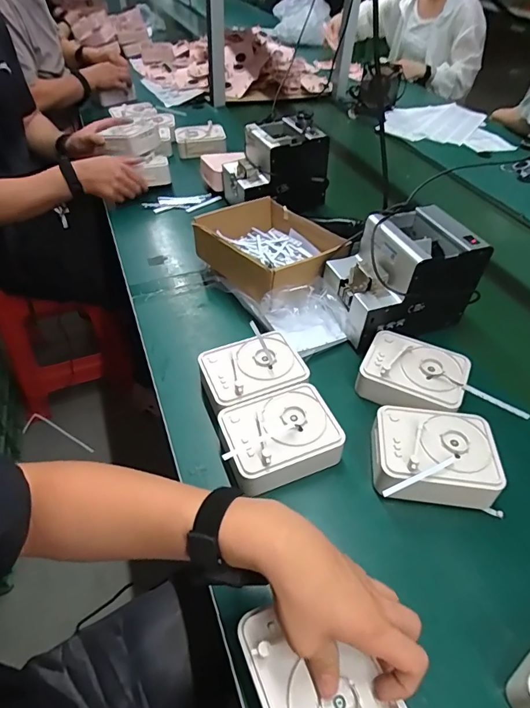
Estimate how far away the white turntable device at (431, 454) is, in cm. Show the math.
Opposite edges: (371, 462), (501, 462)
True size ≈ 14.5 cm
Size in pixels = 501 - 371 = 130 px
Focal length ≈ 420 px
Distance from the camera = focal length * true size / size in pixels = 420 * 14.5 / 130 = 46.8 cm
